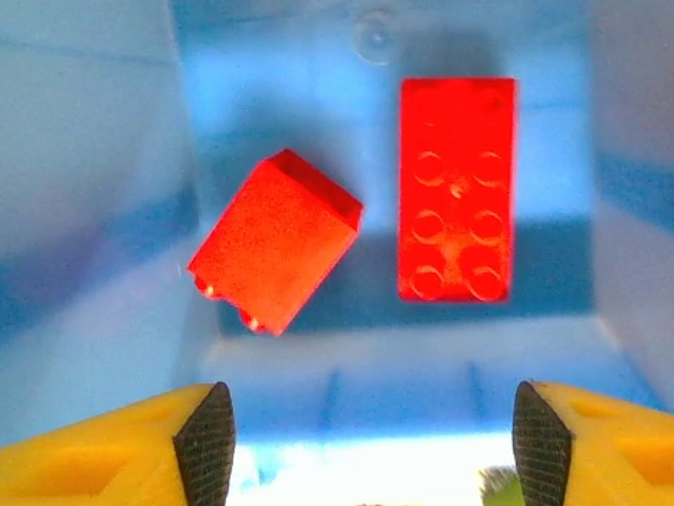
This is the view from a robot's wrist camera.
- Tap the flat brick seen at (458, 189) on its side farthest from the tilted brick seen at (274, 240). Does it scoot left or right as the camera sees it?
- left
- Suppose two copies of the flat brick seen at (458, 189) slid sideways at the same speed in opposite directions. Which way, right or left, is the one that exits the photo first going?
- right
